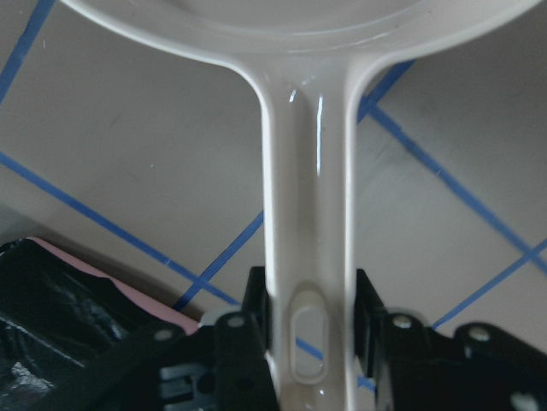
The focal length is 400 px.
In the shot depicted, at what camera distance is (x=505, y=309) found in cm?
40.1

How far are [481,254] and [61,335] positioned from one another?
1.265ft

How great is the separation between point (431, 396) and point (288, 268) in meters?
0.073

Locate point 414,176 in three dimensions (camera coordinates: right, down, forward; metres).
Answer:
(0.120, -0.024, 0.345)

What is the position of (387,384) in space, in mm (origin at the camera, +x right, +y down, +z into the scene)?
(25, 40, 88)

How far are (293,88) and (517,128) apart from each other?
0.898 feet

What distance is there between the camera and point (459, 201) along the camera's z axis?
356mm

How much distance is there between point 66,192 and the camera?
34.2 cm

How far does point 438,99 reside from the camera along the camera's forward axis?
12.57 inches

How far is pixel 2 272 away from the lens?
0.328m

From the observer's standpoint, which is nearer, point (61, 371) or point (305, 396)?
point (305, 396)

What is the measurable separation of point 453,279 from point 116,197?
32.5 cm

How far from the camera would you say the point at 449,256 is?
377 mm

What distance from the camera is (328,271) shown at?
14.8 centimetres

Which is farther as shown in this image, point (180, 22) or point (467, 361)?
point (180, 22)

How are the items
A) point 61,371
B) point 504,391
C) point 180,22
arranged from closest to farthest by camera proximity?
point 504,391 → point 180,22 → point 61,371

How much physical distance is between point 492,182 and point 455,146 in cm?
5.2

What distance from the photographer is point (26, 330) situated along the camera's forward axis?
0.325 metres

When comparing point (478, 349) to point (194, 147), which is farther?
point (194, 147)

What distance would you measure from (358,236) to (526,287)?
0.603 ft

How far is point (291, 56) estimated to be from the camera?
0.144 m

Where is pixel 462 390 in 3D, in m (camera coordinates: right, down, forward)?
(0.047, 0.047, 0.099)

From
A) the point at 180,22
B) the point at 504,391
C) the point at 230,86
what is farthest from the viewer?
the point at 230,86
